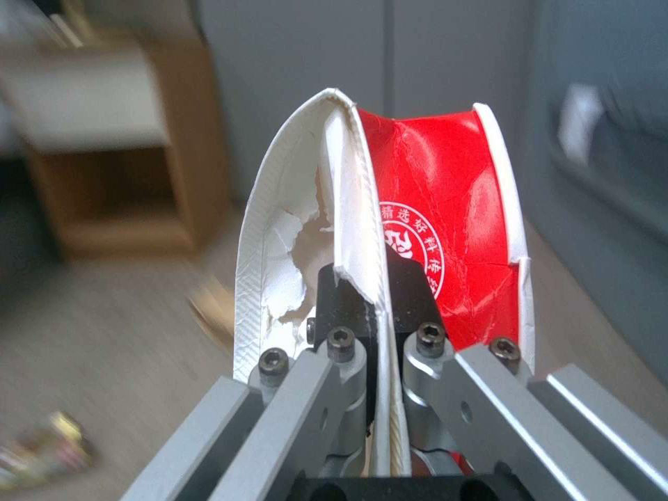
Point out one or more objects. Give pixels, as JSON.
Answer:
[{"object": "packet", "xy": [431, 209]}]

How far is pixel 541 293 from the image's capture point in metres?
0.67

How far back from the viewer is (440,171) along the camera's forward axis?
16.9 cm
